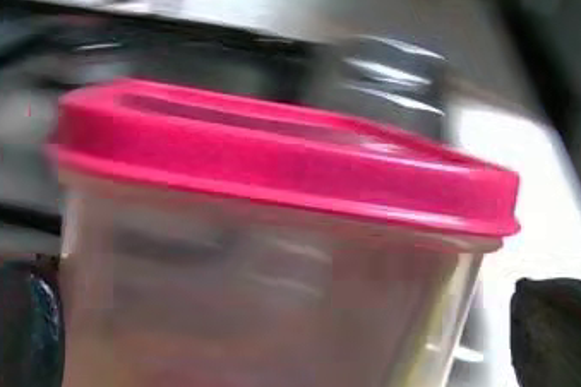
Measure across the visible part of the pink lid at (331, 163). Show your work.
Actual size ≈ 6.0 cm
Opposite edges: (59, 120), (518, 194)
Size in the image = √((518 - 59)² + (194 - 120)²) = 465 px
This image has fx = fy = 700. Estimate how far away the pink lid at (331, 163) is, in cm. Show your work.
Distance from the camera = focal length × actual size / size in the image = 700 × 6.0 / 465 = 9.0 cm
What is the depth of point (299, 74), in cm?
34.6
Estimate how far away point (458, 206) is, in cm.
8.8
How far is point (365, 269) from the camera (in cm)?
9.2
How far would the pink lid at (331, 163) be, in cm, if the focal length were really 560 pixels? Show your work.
Distance from the camera = focal length × actual size / size in the image = 560 × 6.0 / 465 = 7.2 cm
